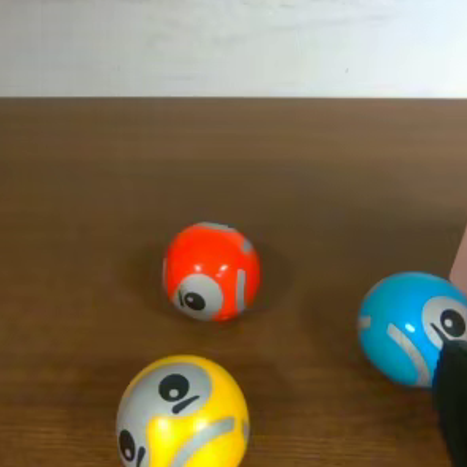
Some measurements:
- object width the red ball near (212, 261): 55 mm
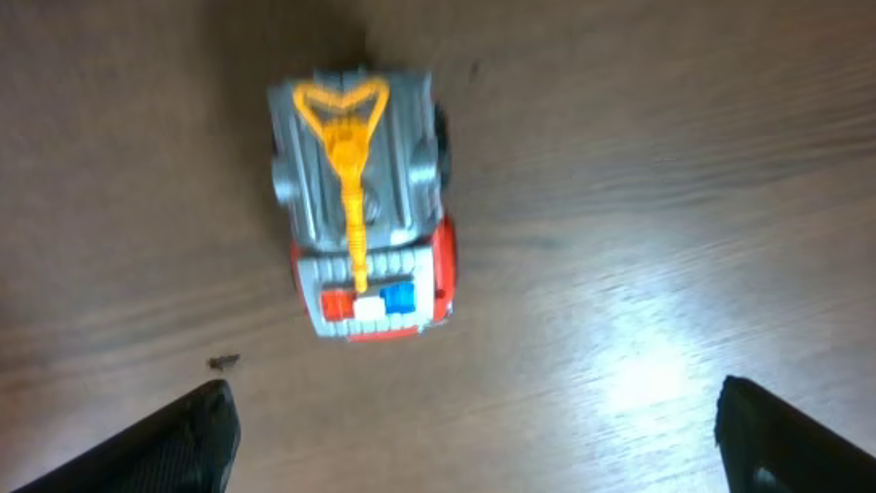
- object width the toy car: 46 mm
